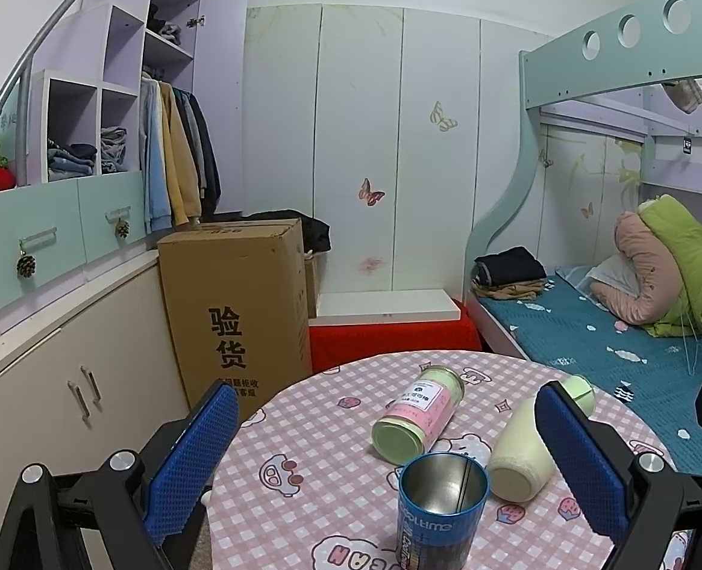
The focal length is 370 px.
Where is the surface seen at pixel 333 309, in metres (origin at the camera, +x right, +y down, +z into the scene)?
(-0.079, 0.109, 1.685)

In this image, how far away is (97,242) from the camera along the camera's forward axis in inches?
35.75

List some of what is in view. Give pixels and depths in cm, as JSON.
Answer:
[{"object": "blue cup", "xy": [441, 516], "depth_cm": 20.5}, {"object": "cream flask", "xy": [523, 455], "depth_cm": 30.0}, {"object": "pink bottle", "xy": [420, 412], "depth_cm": 38.8}]

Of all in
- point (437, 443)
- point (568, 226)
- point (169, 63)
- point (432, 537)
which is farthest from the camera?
point (568, 226)

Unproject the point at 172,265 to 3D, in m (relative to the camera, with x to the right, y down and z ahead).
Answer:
(-0.573, -0.062, 1.092)

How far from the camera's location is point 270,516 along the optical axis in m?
0.322

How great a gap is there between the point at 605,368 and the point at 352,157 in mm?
1402

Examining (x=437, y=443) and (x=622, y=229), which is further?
(x=622, y=229)

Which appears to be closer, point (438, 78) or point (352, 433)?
point (352, 433)

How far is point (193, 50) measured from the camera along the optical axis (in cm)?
141.2

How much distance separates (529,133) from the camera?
162.8 cm

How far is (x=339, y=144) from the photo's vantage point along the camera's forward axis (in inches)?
66.01

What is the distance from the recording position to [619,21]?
741 mm

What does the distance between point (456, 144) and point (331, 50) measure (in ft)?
2.515

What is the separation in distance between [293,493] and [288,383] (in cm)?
89.4

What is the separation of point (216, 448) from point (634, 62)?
133.2 cm

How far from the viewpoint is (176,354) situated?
1218mm

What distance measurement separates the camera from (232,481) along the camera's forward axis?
1.195 ft
